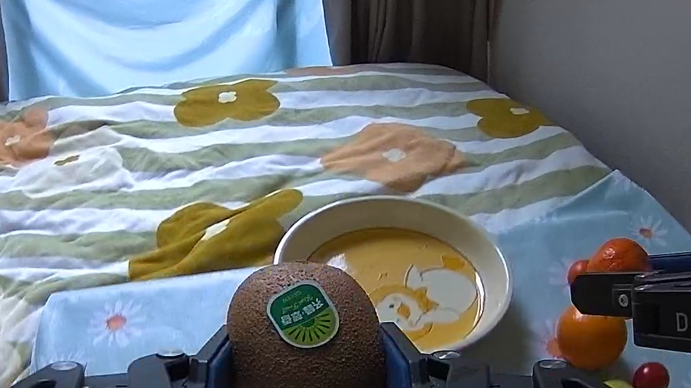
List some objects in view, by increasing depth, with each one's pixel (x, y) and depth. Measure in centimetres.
orange fruit: [617, 254], 18.9 cm
orange fruit: [587, 342], 31.8 cm
white bowl: [323, 225], 46.1 cm

